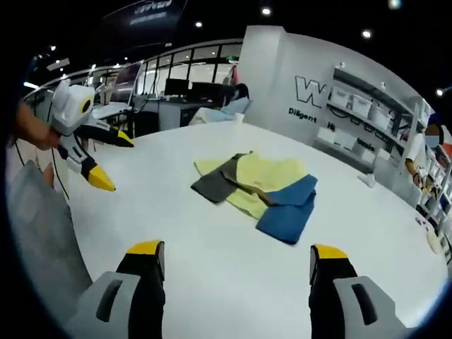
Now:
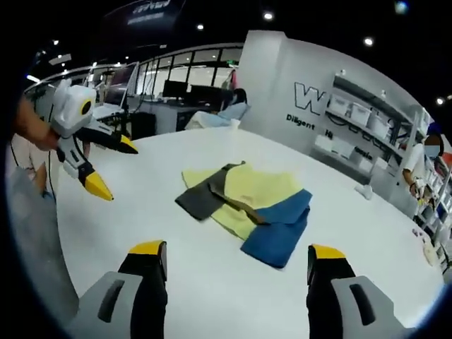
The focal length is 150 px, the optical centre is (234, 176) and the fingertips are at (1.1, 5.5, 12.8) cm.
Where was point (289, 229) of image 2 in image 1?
[298, 210]
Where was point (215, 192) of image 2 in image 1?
[228, 178]
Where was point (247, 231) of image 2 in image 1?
[260, 211]
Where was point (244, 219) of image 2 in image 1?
[257, 201]
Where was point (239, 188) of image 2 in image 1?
[249, 174]
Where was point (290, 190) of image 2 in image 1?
[297, 175]
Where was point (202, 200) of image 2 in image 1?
[216, 186]
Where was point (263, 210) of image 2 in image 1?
[273, 193]
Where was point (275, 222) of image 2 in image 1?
[285, 203]
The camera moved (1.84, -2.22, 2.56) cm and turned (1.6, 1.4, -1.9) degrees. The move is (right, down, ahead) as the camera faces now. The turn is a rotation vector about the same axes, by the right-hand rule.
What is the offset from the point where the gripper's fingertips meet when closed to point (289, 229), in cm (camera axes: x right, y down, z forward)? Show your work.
In image 1: (298, 210)
Lens distortion: too large to triangulate
Depth by eye ≈ 29.9 cm
Right of the camera ≈ 12.1 cm
Down from the camera ≈ 11.5 cm
From the fingertips = (right, down, depth) - fingertips = (12.1, 11.5, 29.9) - (1.1, 5.5, 12.8) = (11.0, 6.0, 17.1) cm
If I closed now, would that point be between the fingertips? no
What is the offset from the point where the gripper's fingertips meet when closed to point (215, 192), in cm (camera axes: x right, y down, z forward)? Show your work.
In image 1: (228, 178)
Lens distortion: small
With the camera's turn undone = (228, 178) rotated by (-1.6, -1.4, 1.9) degrees = (224, 182)
Disparity in y = 182 - 192 = -10 px
Pixels from centre = 182 - 176 = 6 px
Depth = (focal length × move down - pixels from centre × move ahead) / disparity = (150 × (-2.22) - 6 × 2.56) / (-10) = (-333 - 15.36) / (-10) = -348.36 / (-10) = 34.8 cm
Right of the camera = (x - centre x) × depth / focal length = (215 - 234) × 34.8 / 150 = -4.4 cm
Down from the camera = (y - centre y) × depth / focal length = (192 - 176) × 34.8 / 150 = 3.7 cm
From the fingertips = (right, down, depth) - fingertips = (-4.4, 3.7, 34.8) - (1.1, 5.5, 12.8) = (-5.5, -1.8, 22.0) cm
If I closed now, would that point be between the fingertips? no
